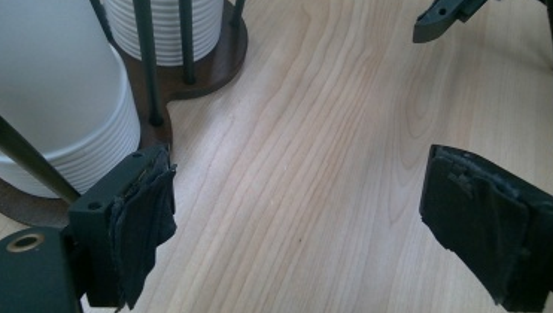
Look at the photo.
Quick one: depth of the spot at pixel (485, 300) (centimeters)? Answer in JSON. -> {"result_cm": 21.4}
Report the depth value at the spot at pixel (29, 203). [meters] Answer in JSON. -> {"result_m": 0.162}
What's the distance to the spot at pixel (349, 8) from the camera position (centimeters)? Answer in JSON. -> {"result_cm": 30.4}
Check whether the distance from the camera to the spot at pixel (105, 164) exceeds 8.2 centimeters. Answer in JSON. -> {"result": true}
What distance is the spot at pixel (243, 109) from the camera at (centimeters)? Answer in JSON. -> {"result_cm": 23.0}
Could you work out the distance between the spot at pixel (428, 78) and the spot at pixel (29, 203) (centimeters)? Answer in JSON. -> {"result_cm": 30.6}
